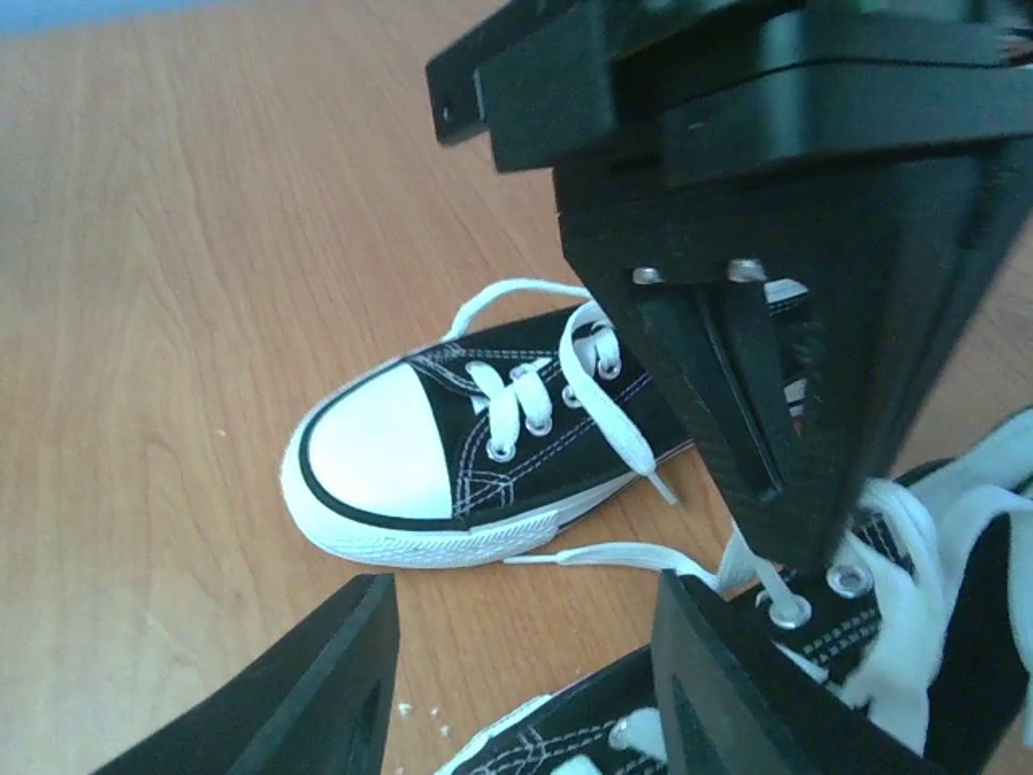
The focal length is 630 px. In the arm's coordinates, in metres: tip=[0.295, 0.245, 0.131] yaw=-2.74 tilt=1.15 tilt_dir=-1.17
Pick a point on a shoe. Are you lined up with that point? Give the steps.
Shoe: at (457, 456)
Where the gripper would land if lowered straight down: (522, 732)
Gap right in the picture ≈ -0.022 m
Gap up in the picture ≈ 0.078 m
Picture right, in the arm's axes = (cos(yaw), sin(yaw)) = (cos(-2.74), sin(-2.74)) = (-0.920, -0.391)
Picture up, in the arm's axes = (-sin(yaw), cos(yaw)) = (0.391, -0.920)
Move = gap right × picture right + gap up × picture up = -0.022 × (-0.920, -0.391) + 0.078 × (0.391, -0.920) = (0.051, -0.063) m
New position = tip + move = (0.295, 0.245) + (0.051, -0.063) = (0.346, 0.182) m
Length of the move = √(0.051² + (-0.063)²) = 0.081 m
Lined up (within 0.02 m)? 0.081 ≥ 0.02, so no
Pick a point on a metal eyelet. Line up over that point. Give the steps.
Metal eyelet: at (501, 456)
Where the gripper would land if lowered straight down: (522, 732)
Gap right in the picture ≈ -0.008 m
Gap up in the picture ≈ 0.081 m
Picture right, in the arm's axes = (cos(yaw), sin(yaw)) = (cos(-2.74), sin(-2.74)) = (-0.920, -0.391)
Picture up, in the arm's axes = (-sin(yaw), cos(yaw)) = (0.391, -0.920)
Move = gap right × picture right + gap up × picture up = -0.008 × (-0.920, -0.391) + 0.081 × (0.391, -0.920) = (0.039, -0.071) m
New position = tip + move = (0.295, 0.245) + (0.039, -0.071) = (0.334, 0.174) m
Length of the move = √(0.039² + (-0.071)²) = 0.081 m
Lined up already (within 0.02 m)? 0.081 ≥ 0.02, so no
